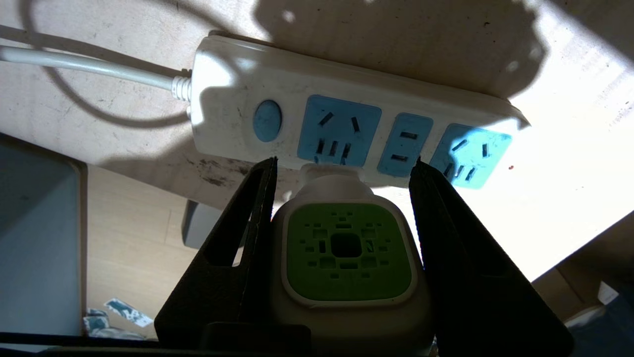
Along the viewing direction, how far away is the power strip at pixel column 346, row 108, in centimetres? About 14.8 cm.
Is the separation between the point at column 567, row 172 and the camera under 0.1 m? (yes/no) No.
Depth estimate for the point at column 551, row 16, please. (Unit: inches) About 5.8 in.
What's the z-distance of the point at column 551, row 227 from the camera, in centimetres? About 22.7 cm.
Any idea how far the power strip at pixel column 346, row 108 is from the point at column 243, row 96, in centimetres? About 4.7 cm.
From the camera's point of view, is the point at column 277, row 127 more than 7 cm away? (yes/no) Yes.
